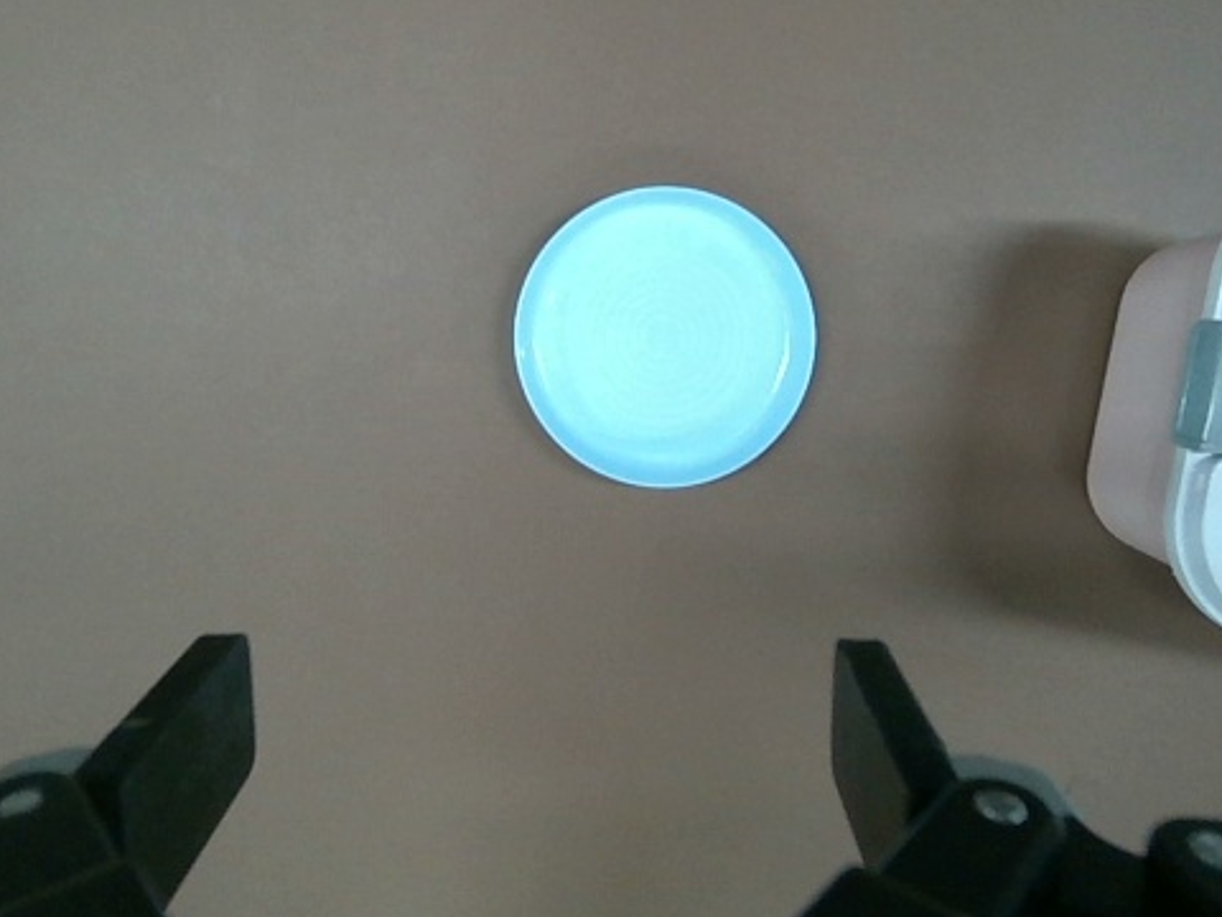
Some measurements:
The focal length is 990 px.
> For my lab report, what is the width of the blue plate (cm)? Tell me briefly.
The blue plate is approximately 18.7 cm in width.
